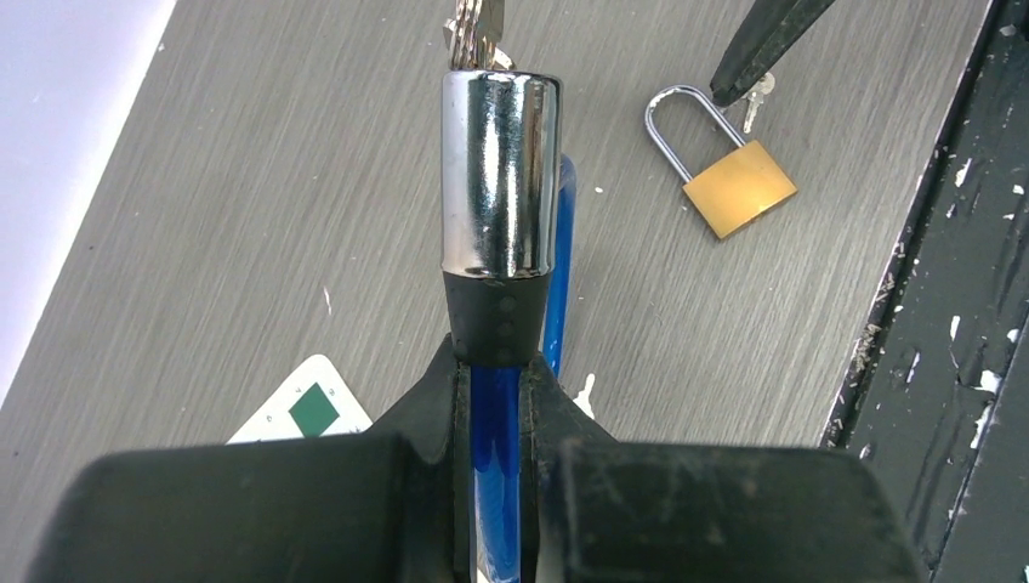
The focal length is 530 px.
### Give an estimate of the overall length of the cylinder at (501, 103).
A ruler laid along the cylinder at (501, 103) would read about 1.5 in.

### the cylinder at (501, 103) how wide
The width across the cylinder at (501, 103) works out to 0.9 in.

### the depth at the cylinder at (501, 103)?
The photo places the cylinder at (501, 103) at a depth of 3.9 in.

